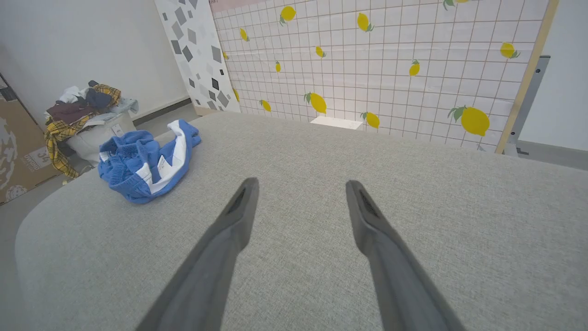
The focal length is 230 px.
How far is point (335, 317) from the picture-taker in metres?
0.167

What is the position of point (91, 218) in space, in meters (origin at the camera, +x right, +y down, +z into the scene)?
(-0.294, 0.078, 0.319)

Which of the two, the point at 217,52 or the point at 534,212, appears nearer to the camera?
the point at 534,212

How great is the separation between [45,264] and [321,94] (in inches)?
36.88

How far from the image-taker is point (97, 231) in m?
0.293

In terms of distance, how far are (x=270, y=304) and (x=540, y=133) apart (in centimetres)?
105.0

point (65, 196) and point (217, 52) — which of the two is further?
point (217, 52)

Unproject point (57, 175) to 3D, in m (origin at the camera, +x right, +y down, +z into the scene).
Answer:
(-1.431, 0.066, 1.310)

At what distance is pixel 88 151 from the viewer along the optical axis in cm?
123.5

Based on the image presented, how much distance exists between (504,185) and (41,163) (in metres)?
1.971

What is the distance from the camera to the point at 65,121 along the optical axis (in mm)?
1092

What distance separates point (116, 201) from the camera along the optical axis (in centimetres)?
34.0

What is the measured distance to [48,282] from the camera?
0.250 m

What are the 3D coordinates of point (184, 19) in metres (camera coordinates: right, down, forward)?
(-0.605, -0.801, 1.230)

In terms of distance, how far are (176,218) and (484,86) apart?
83.7cm

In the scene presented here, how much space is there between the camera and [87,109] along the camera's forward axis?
1.140 meters

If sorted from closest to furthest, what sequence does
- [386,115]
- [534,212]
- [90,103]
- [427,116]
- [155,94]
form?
1. [534,212]
2. [427,116]
3. [386,115]
4. [90,103]
5. [155,94]

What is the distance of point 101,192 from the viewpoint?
1.208 ft

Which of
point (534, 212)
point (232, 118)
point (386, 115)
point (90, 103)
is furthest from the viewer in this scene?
point (90, 103)

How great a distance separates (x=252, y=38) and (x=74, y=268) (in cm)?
104.6

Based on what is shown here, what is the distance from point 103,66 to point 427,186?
2075mm

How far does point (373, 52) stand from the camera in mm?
769

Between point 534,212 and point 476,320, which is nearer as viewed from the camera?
point 476,320
